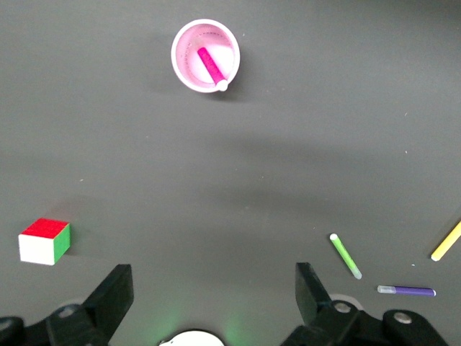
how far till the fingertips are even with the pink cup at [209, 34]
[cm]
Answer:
28.2cm
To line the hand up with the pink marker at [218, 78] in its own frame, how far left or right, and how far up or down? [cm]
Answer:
left: 1.0cm / up: 17.7cm
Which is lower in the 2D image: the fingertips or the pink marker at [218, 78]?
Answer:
the fingertips
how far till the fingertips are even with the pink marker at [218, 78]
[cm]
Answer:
23.8cm
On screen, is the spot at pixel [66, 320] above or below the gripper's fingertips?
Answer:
below
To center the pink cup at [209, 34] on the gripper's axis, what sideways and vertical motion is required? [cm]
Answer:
left: 2.6cm / up: 25.5cm
